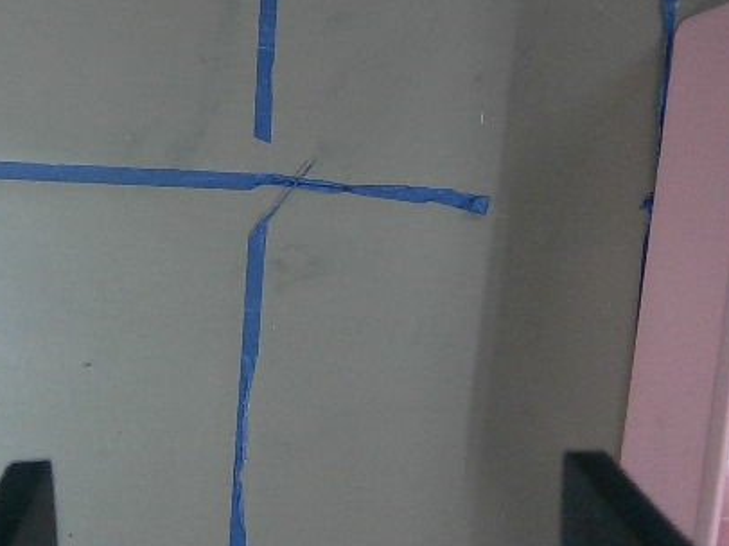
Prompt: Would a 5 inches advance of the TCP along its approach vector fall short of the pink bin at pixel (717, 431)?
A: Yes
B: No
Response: A

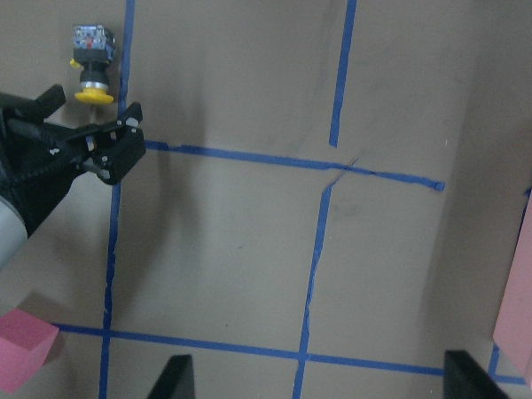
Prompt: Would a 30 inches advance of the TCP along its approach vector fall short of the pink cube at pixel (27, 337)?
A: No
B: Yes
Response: A

